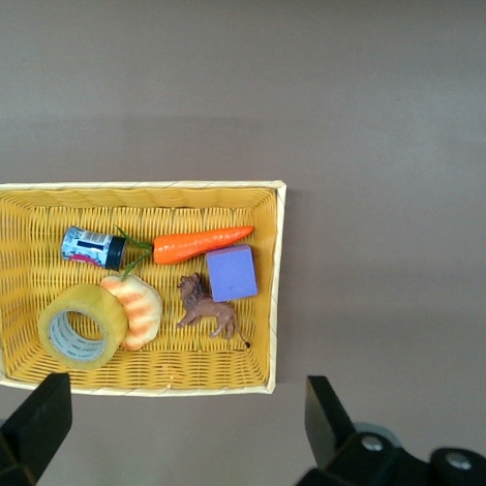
How much jaw opening does the small bottle require (inches)? Digits only. 1.6
The small bottle — how long is it (inches)? Digits only. 3.2
What gripper opening do I need for the tape at (x=82, y=354) (inches)? Digits only. 4.7
Depth reading at the tape at (x=82, y=354) (inches)? Digits only. 22.2
The small bottle at (x=102, y=250) from the yellow basket at (x=26, y=219), distance (inches)? Digits only. 5.1
